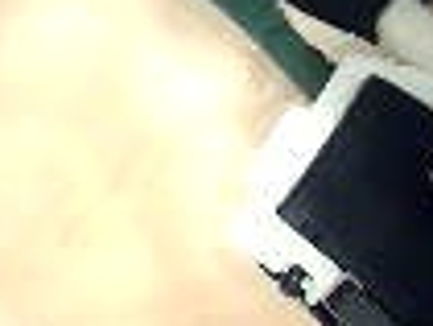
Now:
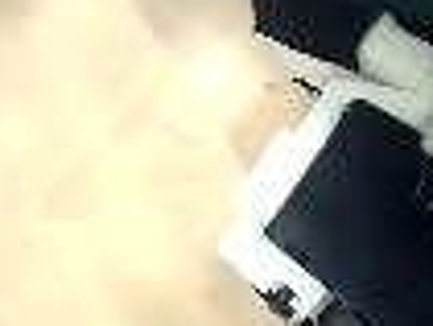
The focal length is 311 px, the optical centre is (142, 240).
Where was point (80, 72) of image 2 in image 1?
[80, 143]
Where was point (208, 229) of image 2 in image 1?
[180, 250]
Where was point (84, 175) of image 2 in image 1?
[90, 216]
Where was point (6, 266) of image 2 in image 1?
[32, 286]
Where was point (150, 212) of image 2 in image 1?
[139, 240]
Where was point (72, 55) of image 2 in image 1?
[73, 131]
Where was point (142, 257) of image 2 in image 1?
[137, 273]
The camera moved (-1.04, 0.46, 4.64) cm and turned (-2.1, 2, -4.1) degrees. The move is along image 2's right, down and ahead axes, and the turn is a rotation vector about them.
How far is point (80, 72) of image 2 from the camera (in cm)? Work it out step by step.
In image 1: (80, 143)
Lens distortion: too large to triangulate
Estimated depth ≈ 10.7 cm
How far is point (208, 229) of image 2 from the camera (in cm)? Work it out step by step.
In image 1: (180, 250)
Lens distortion: small
Corrected for the turn = (180, 250) rotated by (2.1, -2, 4.1) degrees = (169, 241)
Parallax in x = 169 − 208 = -39 px
Pixels from centre = 169 − 142 = 27 px
Depth = (focal length × move right − pixels from centre × move ahead) / parallax = (311 × (-1.04) − 27 × 4.64) / (-39) = (-323.44 − 125.28) / (-39) = -448.72 / (-39) = 11.5 cm
